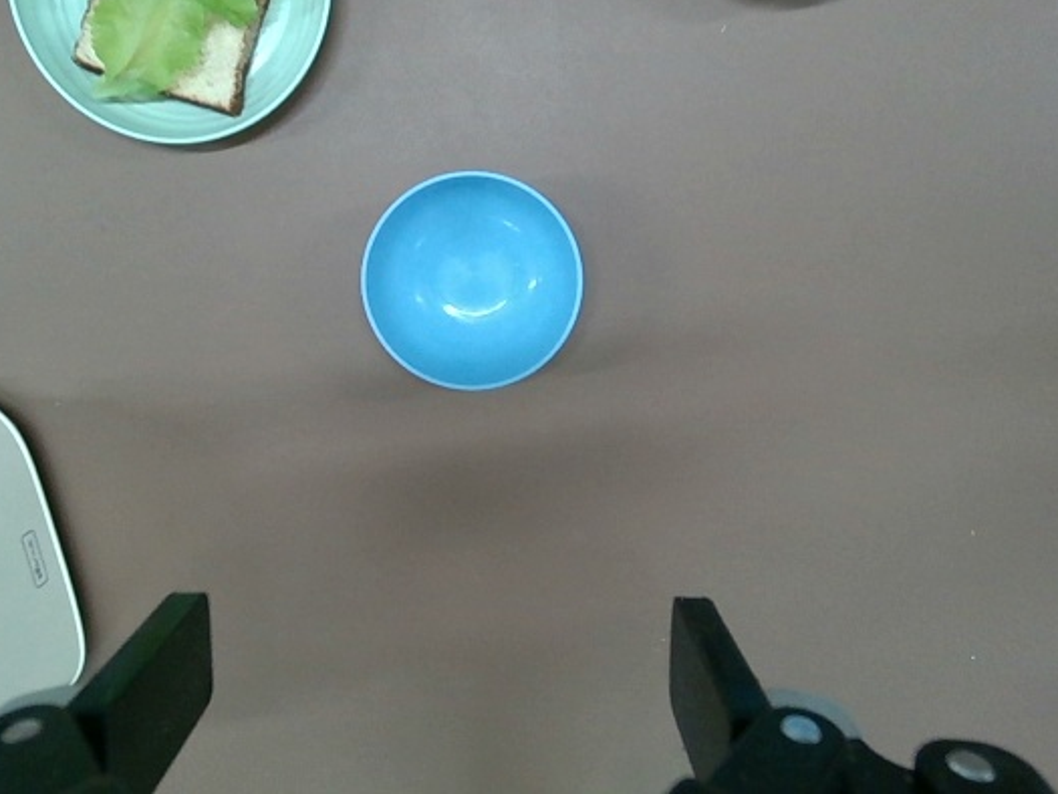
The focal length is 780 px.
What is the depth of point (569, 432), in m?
0.545
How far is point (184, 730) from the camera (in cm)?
13.9
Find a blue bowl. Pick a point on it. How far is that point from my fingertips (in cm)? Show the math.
Where the fingertips would meet: pixel (445, 614), depth ~ 16.4 cm
Blue bowl: pixel (472, 260), depth ~ 50.8 cm
Ahead = object depth - fingertip depth = 50.8 - 16.4 = 34.4 cm
Right of the fingertips ~ -0.4 cm
Down from the fingertips ~ -10.0 cm
Total distance = sqrt(ahead**2 + right**2 + down**2) = sqrt(34.4**2 + (-0.4)**2 + (-10.0)**2) = 35.8 cm
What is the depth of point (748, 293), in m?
0.530
